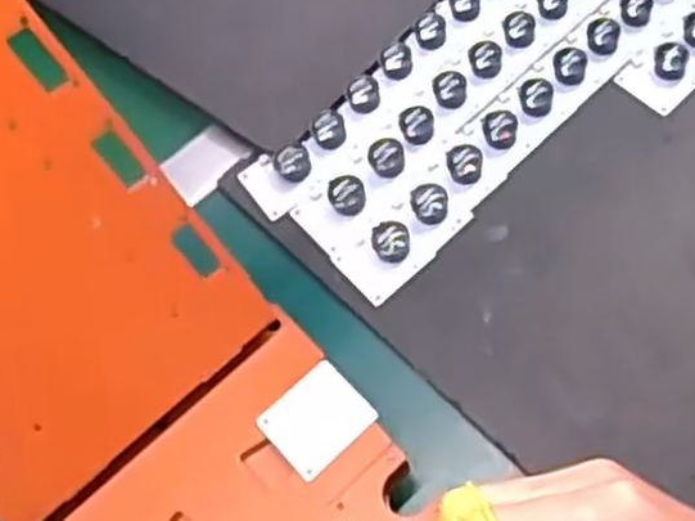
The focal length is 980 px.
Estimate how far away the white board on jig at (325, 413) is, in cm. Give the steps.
Edge pixels: (279, 452), (352, 385)
Physical size ≈ 5.2 cm
Size in the image = √((352 − 279)² + (452 − 385)²) = 99 px
Distance = focal length × physical size / size in the image = 980 × 5.2 / 99 = 51.5 cm
